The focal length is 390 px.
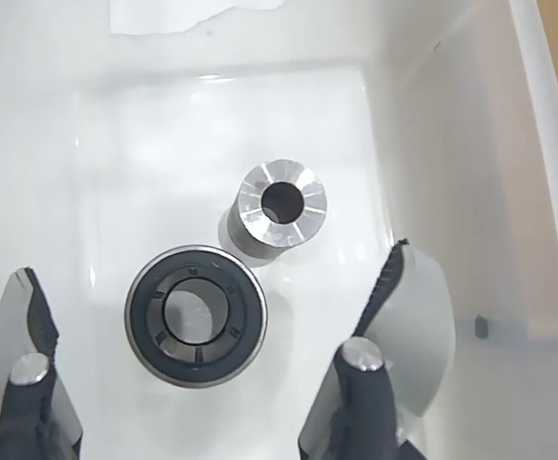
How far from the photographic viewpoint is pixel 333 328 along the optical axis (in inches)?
8.45

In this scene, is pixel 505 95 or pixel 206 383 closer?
pixel 206 383

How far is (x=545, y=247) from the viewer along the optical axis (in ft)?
0.466

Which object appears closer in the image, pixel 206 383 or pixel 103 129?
pixel 206 383

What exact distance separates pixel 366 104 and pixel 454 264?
0.105 metres

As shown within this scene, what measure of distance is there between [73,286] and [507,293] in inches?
7.68

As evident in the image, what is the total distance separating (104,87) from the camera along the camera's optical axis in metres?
0.209

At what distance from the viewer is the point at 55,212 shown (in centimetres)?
19.1

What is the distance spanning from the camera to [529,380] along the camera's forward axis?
150 millimetres

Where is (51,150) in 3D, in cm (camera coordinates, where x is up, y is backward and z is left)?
(4.4, -19.6, 12.3)

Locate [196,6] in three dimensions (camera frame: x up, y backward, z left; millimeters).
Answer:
(109, -189, 40)

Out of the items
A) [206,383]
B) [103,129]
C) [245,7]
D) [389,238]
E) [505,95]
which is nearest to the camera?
[206,383]

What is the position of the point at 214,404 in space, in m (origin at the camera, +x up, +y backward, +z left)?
(-0.090, -0.195, 0.034)

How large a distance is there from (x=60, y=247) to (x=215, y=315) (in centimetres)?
10.5

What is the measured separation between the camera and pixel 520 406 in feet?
0.507

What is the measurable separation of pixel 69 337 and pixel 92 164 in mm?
93

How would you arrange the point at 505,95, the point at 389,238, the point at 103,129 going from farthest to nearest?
1. the point at 389,238
2. the point at 103,129
3. the point at 505,95

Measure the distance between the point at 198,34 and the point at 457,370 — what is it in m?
0.203

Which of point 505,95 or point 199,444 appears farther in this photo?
point 199,444

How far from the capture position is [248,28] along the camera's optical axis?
19.6cm

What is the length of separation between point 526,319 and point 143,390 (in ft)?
0.560

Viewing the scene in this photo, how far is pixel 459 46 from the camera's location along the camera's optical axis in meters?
0.173

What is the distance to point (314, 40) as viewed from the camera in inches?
8.48
